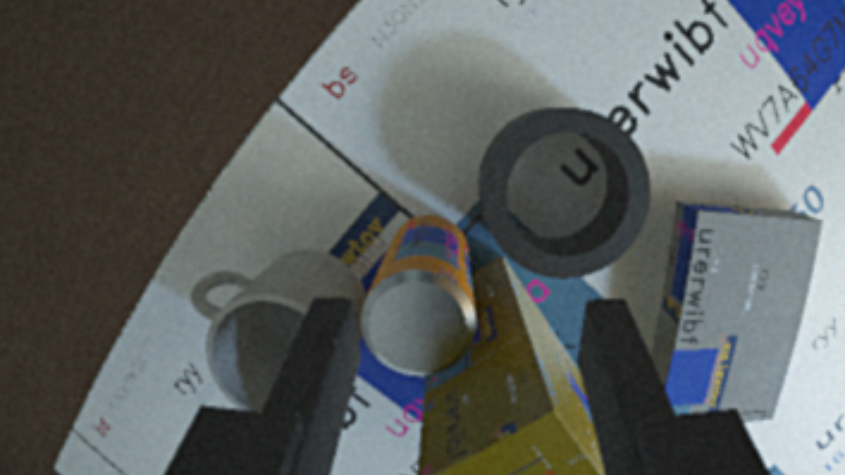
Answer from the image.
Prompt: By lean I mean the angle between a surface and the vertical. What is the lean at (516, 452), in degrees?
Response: 90 deg

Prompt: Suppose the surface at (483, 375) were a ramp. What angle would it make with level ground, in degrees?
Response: 90 deg

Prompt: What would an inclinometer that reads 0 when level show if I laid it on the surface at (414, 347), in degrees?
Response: 0 deg

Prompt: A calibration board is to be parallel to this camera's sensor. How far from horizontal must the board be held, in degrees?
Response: 14 deg

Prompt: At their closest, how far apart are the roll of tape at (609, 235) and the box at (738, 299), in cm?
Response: 4.0 cm

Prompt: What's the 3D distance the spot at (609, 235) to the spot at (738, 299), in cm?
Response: 11.8 cm

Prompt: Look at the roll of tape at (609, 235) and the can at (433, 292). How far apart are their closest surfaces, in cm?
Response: 1.9 cm

